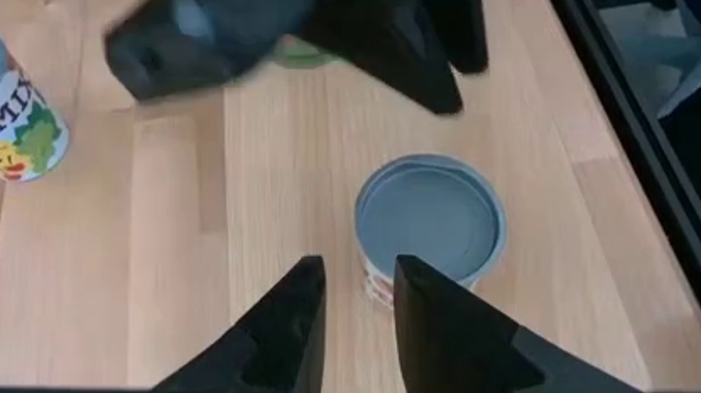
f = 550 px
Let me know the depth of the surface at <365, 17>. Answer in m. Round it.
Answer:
About 0.17 m.
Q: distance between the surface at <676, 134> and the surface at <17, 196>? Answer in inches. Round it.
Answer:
24 in
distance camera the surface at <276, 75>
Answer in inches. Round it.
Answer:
I'd say 14 in.
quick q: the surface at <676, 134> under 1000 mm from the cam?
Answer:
Yes
